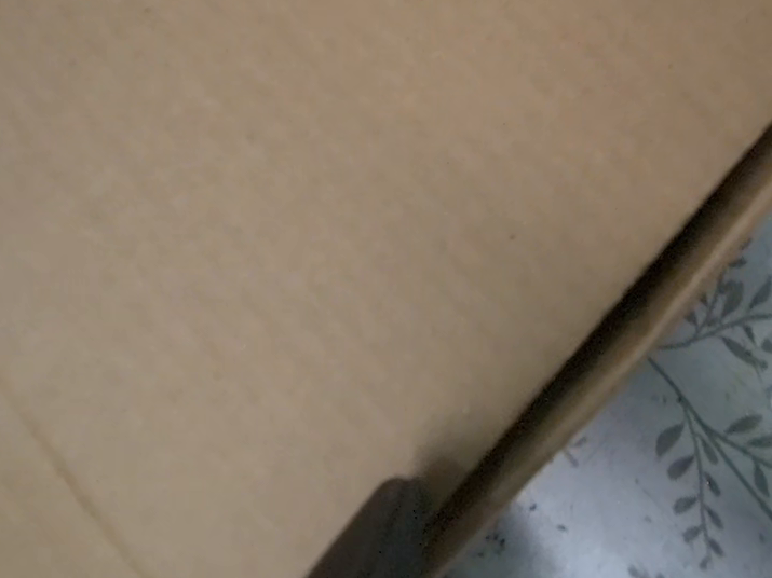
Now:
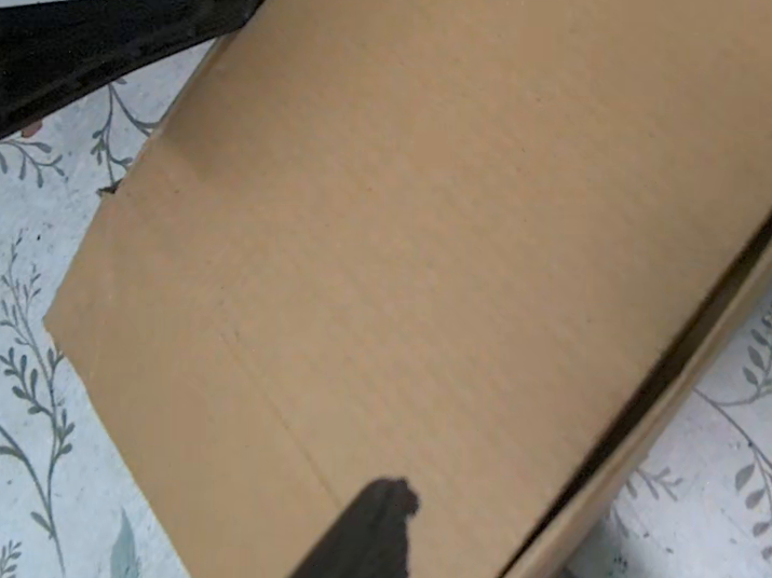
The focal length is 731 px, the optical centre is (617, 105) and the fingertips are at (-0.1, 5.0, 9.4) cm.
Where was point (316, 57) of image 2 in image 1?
out of view
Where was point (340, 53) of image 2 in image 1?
out of view
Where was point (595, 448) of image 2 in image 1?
[513, 424]
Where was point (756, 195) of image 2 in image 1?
out of view
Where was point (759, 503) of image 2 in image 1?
[685, 472]
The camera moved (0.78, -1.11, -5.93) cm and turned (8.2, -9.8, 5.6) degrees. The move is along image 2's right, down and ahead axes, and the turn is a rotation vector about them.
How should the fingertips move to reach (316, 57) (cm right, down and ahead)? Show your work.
In image 1: out of view, so can't triangulate
Depth by eye ~ 19.6 cm
Right of the camera = (x - centre x) * depth / focal length = (316 - 617) * 19.6 / 731 = -8.1 cm
Down from the camera = (y - centre y) * depth / focal length = (57 - 105) * 19.6 / 731 = -1.3 cm
Offset = (right, down, depth) - fingertips = (-8.1, -1.3, 19.6) - (-0.1, 5.0, 9.4) = (-8.0, -6.3, 10.2) cm
Between the fingers? no
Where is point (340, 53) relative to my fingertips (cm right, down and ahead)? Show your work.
In image 1: out of view, so can't triangulate
Depth by eye ~ 19.4 cm
Right of the camera = (x - centre x) * depth / focal length = (340 - 617) * 19.4 / 731 = -7.4 cm
Down from the camera = (y - centre y) * depth / focal length = (53 - 105) * 19.4 / 731 = -1.4 cm
Offset = (right, down, depth) - fingertips = (-7.4, -1.4, 19.4) - (-0.1, 5.0, 9.4) = (-7.3, -6.4, 10.0) cm
Between the fingers? no
